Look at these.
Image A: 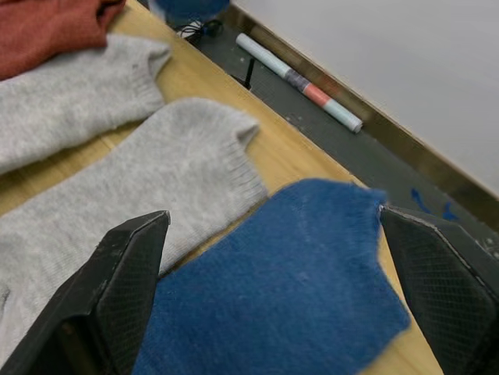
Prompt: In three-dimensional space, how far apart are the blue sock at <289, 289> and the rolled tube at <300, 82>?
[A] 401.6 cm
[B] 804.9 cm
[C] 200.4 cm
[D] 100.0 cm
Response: [D] 100.0 cm

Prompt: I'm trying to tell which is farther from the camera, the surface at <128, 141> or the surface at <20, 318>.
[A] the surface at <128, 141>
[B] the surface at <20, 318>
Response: [A] the surface at <128, 141>

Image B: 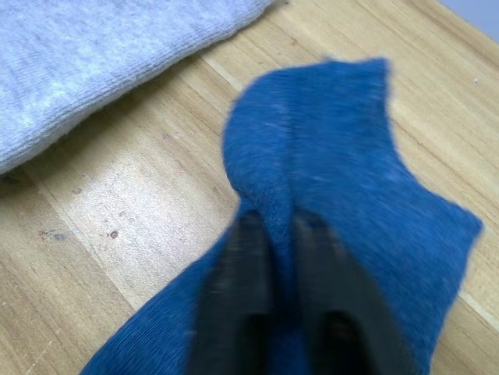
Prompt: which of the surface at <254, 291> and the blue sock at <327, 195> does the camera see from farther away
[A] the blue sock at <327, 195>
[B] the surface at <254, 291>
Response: [A] the blue sock at <327, 195>

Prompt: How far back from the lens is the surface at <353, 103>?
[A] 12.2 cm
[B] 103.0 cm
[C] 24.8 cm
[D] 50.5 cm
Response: [A] 12.2 cm

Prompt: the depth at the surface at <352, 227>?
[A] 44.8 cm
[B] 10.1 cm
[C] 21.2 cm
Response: [B] 10.1 cm

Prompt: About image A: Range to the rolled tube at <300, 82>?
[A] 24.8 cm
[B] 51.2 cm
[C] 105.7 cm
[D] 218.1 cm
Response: [C] 105.7 cm

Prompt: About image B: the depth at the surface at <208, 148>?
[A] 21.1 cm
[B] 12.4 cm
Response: [B] 12.4 cm

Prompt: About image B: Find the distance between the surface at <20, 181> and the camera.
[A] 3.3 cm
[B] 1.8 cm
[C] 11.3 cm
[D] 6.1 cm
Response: [C] 11.3 cm

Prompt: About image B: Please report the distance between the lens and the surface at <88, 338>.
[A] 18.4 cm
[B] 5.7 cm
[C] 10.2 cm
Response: [C] 10.2 cm

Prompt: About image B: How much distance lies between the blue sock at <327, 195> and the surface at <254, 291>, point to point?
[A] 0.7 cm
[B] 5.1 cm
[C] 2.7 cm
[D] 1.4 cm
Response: [B] 5.1 cm

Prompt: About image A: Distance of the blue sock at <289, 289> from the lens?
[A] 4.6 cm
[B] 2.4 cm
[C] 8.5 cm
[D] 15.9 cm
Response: [D] 15.9 cm

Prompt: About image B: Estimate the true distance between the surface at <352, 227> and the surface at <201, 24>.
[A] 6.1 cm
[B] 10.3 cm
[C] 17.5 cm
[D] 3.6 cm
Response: [B] 10.3 cm

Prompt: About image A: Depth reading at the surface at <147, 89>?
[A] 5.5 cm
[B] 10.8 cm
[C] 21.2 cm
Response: [C] 21.2 cm

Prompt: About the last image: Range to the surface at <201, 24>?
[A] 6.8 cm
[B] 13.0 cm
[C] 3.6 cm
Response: [B] 13.0 cm

